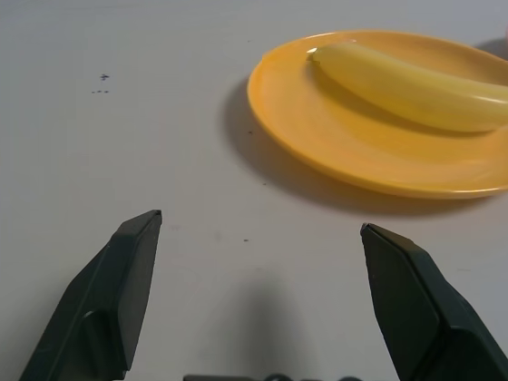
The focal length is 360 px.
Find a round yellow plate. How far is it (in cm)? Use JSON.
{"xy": [365, 146], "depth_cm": 21.0}
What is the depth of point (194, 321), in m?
0.142
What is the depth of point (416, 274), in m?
0.091
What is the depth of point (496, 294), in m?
0.142
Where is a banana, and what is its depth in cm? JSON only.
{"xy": [431, 98], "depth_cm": 20.7}
